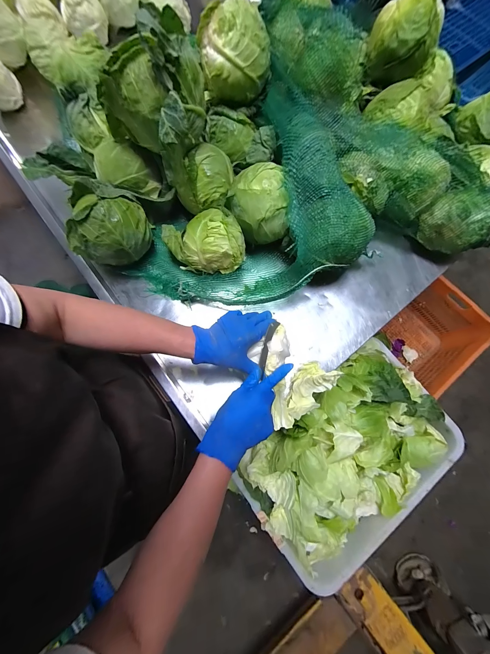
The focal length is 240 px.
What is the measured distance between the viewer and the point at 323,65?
1.513 ft

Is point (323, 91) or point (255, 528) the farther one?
point (255, 528)

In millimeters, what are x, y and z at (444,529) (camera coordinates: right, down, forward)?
(1150, 1161, 1376)

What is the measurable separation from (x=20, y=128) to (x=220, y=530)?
1815 mm

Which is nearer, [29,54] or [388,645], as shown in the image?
[29,54]

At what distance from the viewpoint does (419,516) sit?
1.478m

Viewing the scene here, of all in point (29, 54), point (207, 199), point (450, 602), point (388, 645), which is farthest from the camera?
point (450, 602)

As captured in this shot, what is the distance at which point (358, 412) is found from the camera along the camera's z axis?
2.190ft

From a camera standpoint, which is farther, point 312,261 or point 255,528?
point 255,528

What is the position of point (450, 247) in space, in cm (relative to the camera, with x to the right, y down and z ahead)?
(48.2, -18.6, 56.2)

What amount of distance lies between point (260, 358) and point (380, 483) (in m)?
0.618

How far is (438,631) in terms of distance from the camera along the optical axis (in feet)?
3.211

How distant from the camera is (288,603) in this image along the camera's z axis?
117.6 cm

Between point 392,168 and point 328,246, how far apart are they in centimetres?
23.2

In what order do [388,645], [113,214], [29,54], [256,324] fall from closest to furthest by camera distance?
[256,324] < [113,214] < [29,54] < [388,645]

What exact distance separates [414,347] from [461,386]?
39.2cm

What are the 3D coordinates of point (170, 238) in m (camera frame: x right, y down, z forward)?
(-0.166, -0.198, 0.535)

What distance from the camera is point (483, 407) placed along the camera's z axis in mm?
1413

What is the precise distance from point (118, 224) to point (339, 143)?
50.6cm

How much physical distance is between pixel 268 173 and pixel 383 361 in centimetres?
61.4

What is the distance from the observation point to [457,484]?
136.8 cm

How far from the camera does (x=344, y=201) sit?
468 mm

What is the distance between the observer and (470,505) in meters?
1.475
